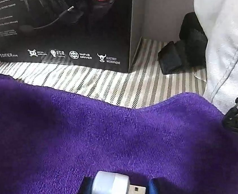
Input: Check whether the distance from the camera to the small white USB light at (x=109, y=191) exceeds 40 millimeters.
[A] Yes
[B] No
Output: A
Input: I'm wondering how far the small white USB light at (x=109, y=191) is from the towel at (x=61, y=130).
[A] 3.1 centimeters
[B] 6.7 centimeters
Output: B
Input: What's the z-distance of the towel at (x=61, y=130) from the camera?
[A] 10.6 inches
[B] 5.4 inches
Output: B
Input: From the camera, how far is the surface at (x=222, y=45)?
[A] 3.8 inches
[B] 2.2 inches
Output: A
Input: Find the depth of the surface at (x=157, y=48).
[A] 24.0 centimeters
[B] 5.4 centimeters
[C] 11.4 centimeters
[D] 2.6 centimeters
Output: A
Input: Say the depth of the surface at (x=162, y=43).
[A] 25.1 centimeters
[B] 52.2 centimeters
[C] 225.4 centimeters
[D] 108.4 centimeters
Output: A
